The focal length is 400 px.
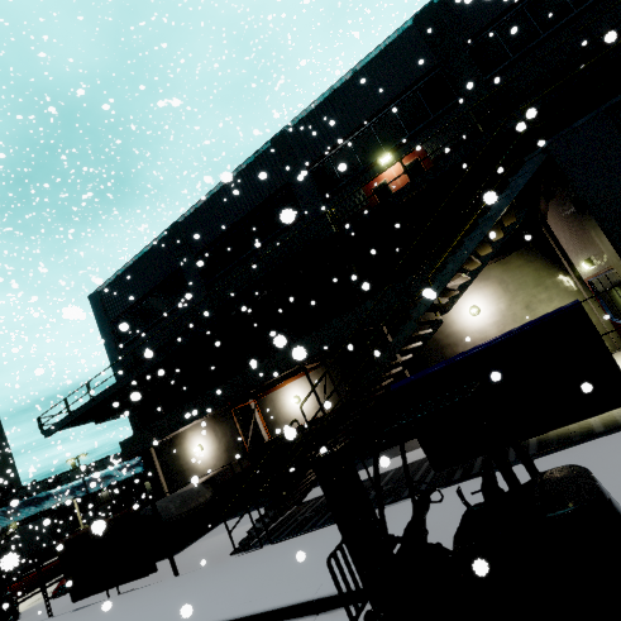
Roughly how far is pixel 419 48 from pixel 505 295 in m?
10.7

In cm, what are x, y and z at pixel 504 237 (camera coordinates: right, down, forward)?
(510, -195, 1033)

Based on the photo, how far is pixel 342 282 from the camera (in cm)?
1793

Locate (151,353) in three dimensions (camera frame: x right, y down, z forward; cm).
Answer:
(-254, 68, 666)

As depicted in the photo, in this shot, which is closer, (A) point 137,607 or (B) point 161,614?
(B) point 161,614

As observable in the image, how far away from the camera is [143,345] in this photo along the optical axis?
2466cm

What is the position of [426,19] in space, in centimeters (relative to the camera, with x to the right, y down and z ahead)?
(473, -1176, 1590)

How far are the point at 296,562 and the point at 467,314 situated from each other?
11.1 m

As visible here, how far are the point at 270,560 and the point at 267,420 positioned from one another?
11.7 meters

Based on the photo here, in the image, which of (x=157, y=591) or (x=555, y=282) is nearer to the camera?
(x=157, y=591)

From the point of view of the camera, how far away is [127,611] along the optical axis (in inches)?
402

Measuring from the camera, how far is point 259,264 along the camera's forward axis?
66.9 ft

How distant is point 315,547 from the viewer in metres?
8.08

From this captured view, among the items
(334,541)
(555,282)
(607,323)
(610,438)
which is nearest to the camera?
(610,438)

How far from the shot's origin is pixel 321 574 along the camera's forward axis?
659 cm

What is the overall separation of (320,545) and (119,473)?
2830 inches

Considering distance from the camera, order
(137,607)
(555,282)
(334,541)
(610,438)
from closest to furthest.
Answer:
(610,438) → (334,541) → (137,607) → (555,282)

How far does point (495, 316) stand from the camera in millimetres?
15009

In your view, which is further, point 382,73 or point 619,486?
point 382,73

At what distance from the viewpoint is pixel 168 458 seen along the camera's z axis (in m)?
23.7

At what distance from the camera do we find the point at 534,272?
14321 millimetres

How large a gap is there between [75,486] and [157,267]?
5735 centimetres

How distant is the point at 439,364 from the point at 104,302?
24.0 m
